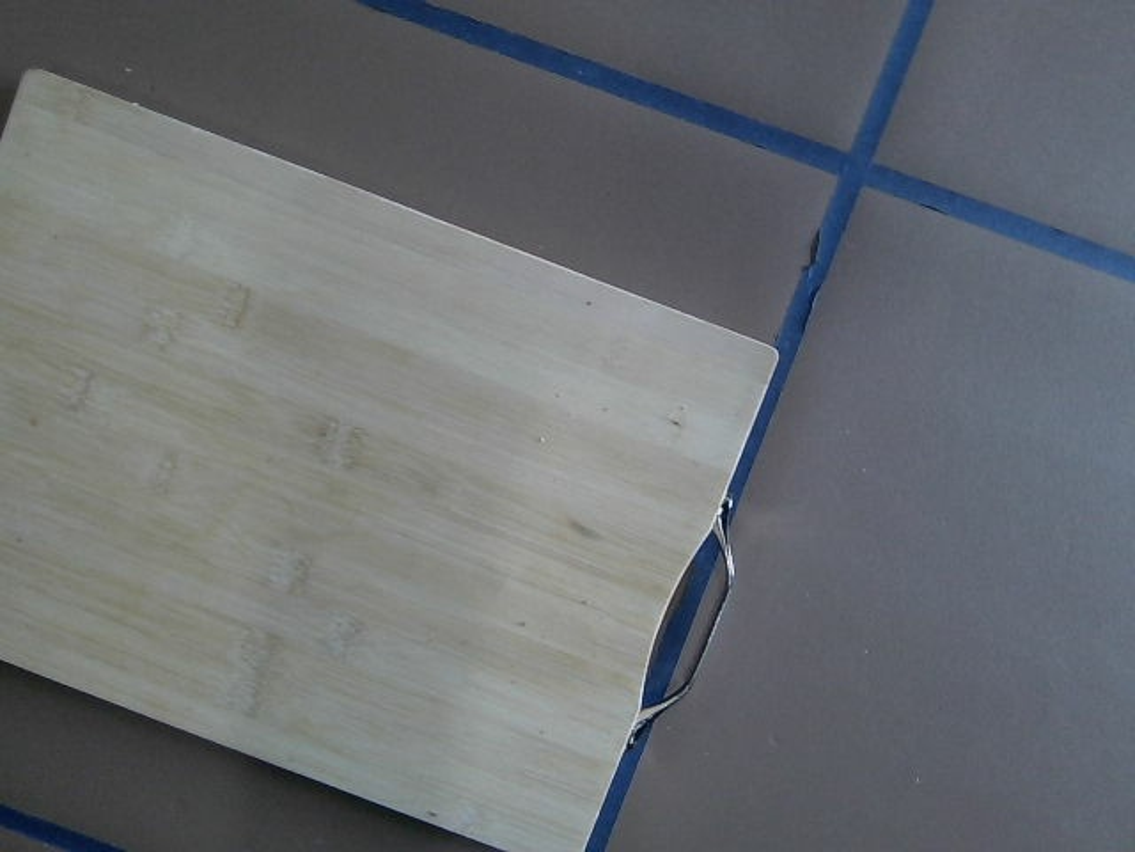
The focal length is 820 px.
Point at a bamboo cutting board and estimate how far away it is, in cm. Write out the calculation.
Pixel: (357, 497)
Edges: (203, 735), (404, 208)
Apparent size = √((404 − 203)² + (735 − 208)²) = 564 px
Real size ≈ 24.1 cm
Depth = focal length × real size / apparent size = 820 × 24.1 / 564 = 35.0 cm
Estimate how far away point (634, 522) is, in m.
0.347
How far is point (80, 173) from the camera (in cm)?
34.4
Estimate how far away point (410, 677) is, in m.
0.349
